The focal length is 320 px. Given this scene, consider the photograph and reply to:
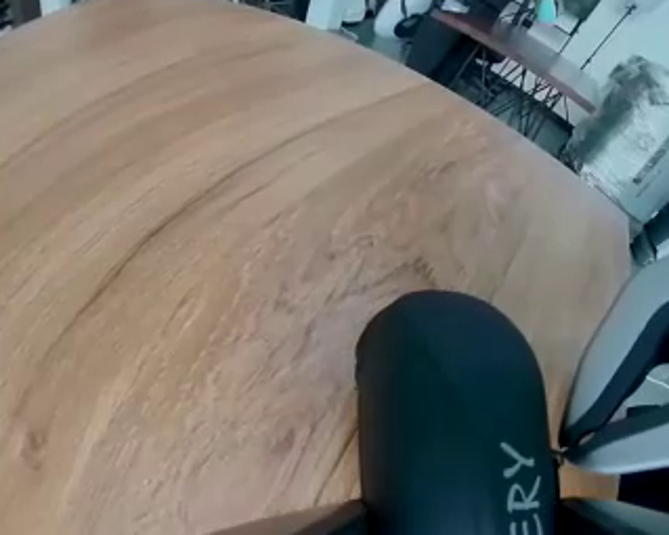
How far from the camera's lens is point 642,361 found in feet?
0.256

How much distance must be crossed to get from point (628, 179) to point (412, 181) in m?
2.025

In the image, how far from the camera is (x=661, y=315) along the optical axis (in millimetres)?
79

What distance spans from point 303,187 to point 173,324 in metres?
0.110

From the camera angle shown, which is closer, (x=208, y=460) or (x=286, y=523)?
(x=286, y=523)

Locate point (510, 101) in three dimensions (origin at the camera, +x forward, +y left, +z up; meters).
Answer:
(2.149, -1.226, 1.352)

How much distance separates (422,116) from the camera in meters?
0.303

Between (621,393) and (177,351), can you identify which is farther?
(177,351)

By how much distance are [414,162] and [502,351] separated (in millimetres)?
198

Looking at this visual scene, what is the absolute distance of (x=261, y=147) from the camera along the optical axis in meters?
0.232

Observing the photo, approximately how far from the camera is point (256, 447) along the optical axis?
0.118 meters

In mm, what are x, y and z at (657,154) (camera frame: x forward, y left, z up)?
(1182, -1674, 773)

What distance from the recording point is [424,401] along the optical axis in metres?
0.076

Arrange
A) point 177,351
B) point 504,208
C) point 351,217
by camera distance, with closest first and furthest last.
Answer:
point 177,351 < point 351,217 < point 504,208

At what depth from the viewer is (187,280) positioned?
163 millimetres

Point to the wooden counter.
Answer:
[87, 257]

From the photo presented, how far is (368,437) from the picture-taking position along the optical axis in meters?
0.088

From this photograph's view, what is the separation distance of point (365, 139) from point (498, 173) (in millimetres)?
122
